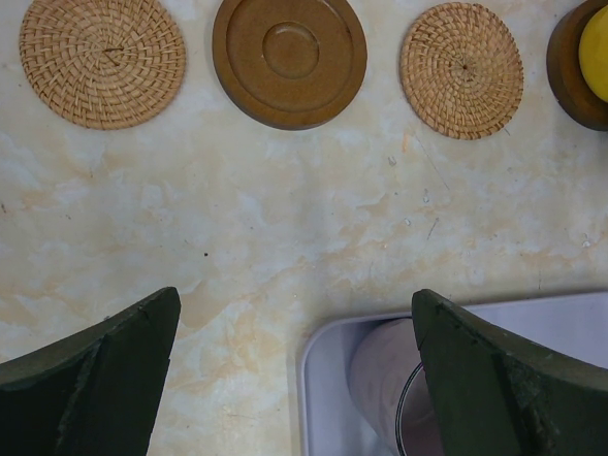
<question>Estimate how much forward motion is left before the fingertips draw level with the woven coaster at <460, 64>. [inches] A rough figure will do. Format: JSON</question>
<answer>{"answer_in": 9}</answer>
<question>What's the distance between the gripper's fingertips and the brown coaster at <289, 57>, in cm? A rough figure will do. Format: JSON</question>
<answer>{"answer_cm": 20}</answer>
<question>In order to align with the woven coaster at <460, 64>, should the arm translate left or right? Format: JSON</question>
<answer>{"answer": "right"}</answer>
